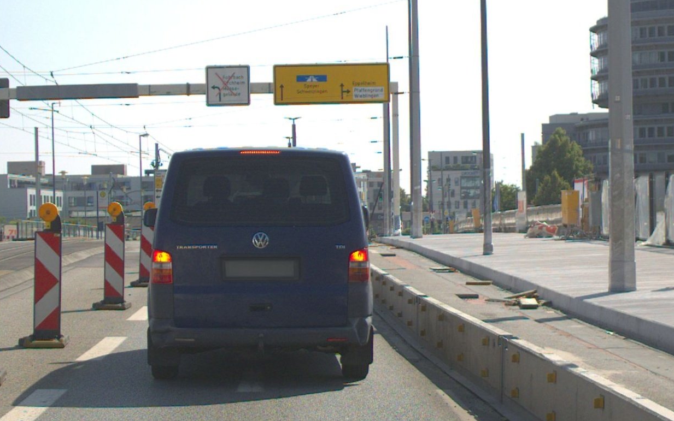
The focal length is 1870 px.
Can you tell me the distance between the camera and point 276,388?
15.3 m

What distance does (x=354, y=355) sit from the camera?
15395 mm

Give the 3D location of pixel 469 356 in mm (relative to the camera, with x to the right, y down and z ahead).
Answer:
(1123, 1235, 15877)

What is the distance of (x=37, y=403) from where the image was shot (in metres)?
14.1

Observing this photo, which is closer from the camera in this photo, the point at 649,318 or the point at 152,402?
the point at 152,402

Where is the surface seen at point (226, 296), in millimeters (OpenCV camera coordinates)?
(-874, 680, 14783)

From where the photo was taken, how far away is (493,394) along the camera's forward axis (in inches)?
576

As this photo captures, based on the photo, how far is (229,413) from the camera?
13396mm

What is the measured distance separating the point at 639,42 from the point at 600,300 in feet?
12.6

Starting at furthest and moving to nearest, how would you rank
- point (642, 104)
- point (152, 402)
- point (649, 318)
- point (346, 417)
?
point (642, 104), point (649, 318), point (152, 402), point (346, 417)

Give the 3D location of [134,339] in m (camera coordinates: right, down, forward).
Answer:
(-2.20, 1.40, 20.32)

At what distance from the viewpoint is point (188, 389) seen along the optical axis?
49.9ft

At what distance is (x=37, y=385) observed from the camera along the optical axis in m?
15.5

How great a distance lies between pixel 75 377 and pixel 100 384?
534mm

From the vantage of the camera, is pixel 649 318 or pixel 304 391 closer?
pixel 304 391

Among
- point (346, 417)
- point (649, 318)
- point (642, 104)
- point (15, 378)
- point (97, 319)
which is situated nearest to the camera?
point (346, 417)

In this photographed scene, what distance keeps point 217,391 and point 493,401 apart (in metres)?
2.29

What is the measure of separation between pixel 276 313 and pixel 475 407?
5.94 feet

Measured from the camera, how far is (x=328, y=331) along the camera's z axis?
584 inches

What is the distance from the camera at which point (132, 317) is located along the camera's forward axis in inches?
951

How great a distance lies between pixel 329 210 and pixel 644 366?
16.3 feet

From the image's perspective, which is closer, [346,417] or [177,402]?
[346,417]

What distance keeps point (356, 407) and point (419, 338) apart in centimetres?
684
